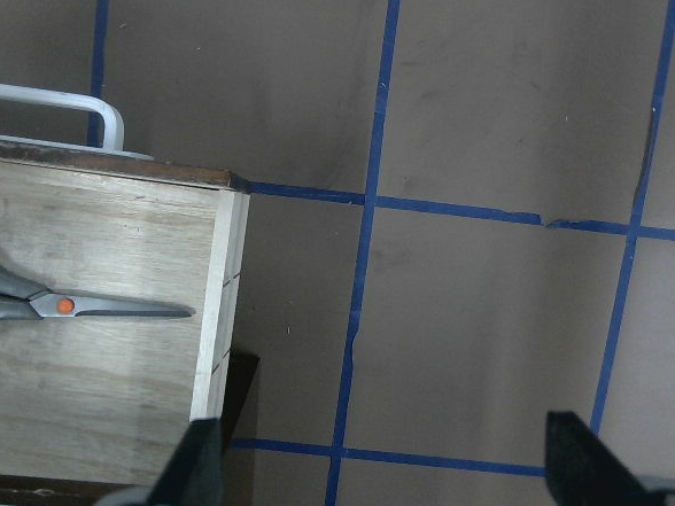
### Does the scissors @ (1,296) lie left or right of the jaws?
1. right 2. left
2.

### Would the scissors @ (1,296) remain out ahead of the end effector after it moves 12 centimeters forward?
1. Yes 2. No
1.

